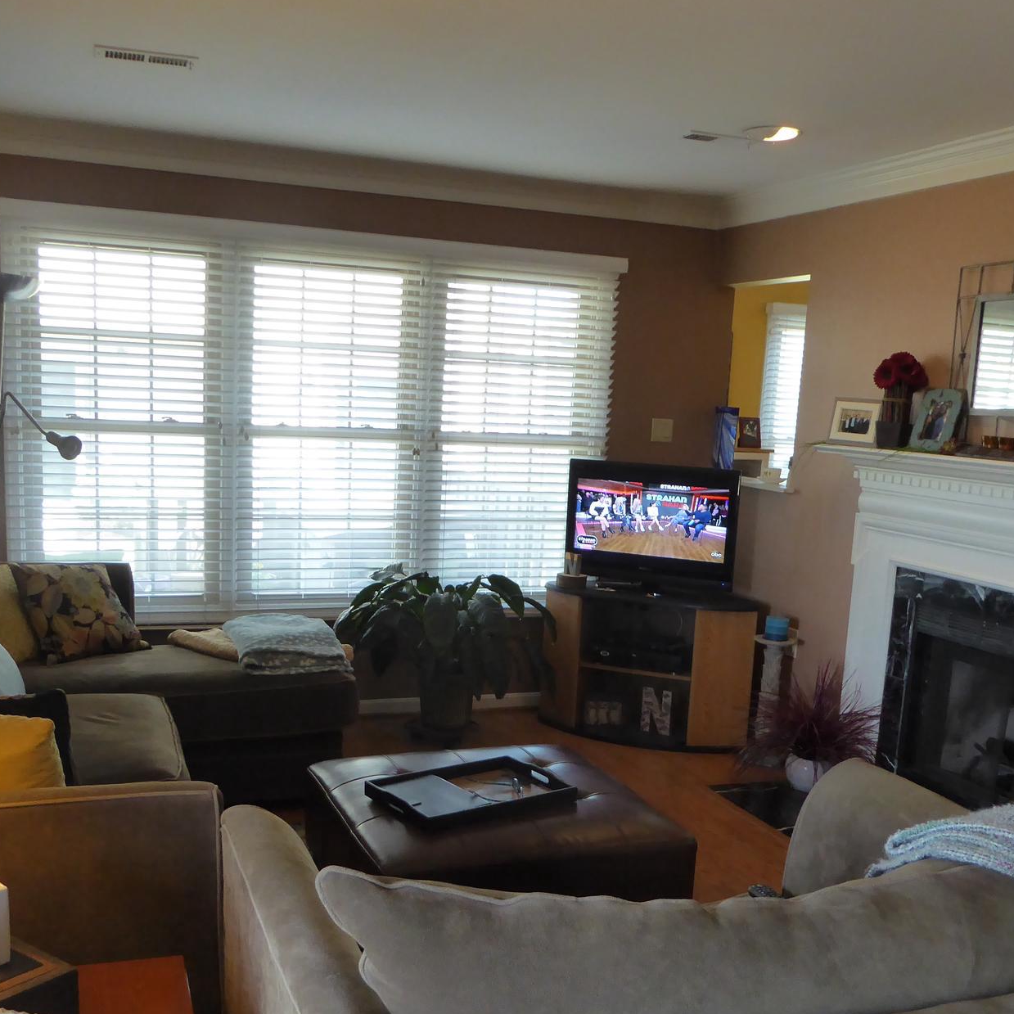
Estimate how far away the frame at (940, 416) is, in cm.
424.0
